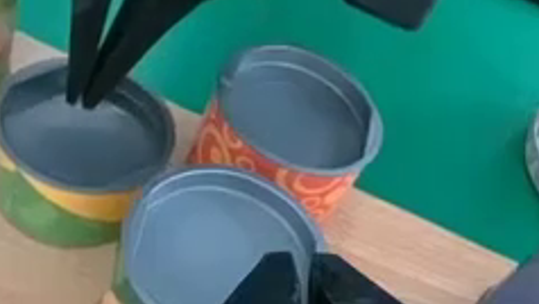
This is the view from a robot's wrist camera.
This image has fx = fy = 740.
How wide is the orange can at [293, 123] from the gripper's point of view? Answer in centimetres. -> roughly 5.9cm
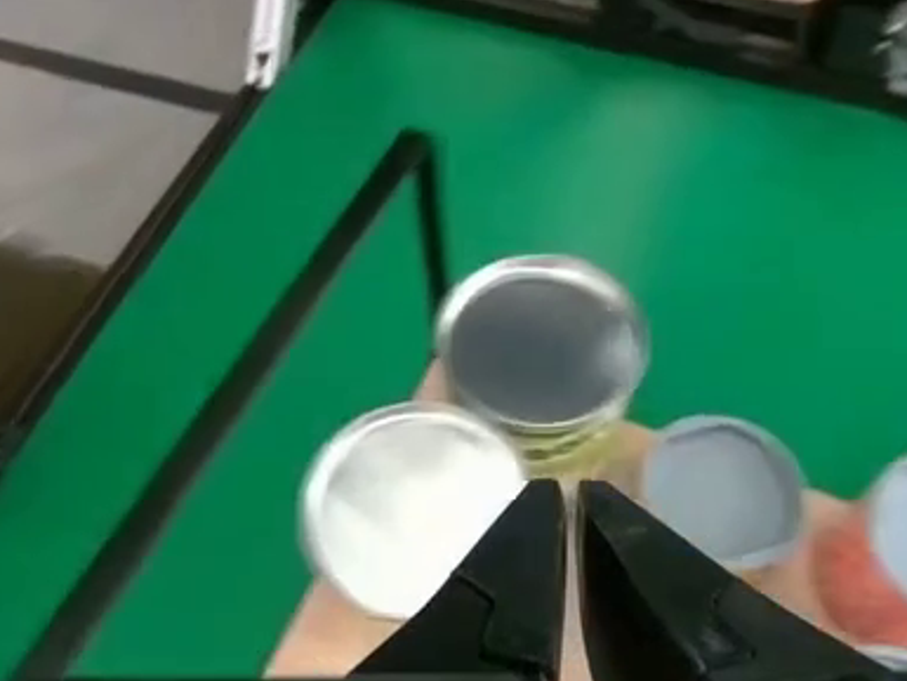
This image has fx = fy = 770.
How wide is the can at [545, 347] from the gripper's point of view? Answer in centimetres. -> roughly 7.0cm
